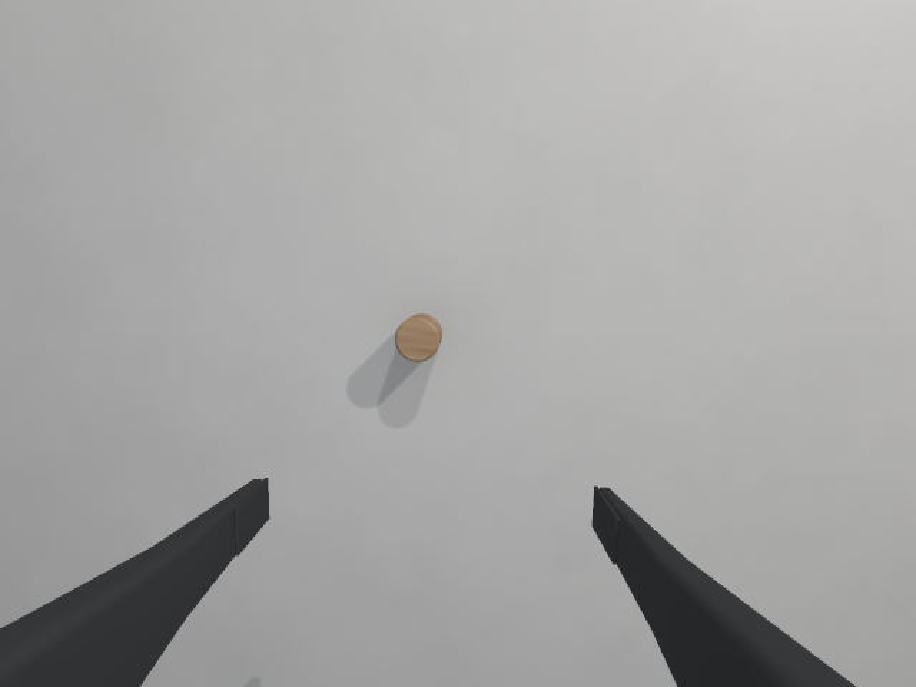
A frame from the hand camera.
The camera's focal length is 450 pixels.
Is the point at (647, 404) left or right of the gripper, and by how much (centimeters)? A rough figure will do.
Close to 12 cm right.

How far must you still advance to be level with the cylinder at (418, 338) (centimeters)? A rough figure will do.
Approximately 10 cm.

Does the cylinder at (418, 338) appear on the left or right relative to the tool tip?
It's left for the cylinder at (418, 338).

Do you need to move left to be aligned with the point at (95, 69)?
yes

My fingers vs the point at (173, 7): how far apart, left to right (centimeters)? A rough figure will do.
Looks like 14 cm left.

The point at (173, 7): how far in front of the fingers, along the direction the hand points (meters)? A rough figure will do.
About 0.13 m along the axis.

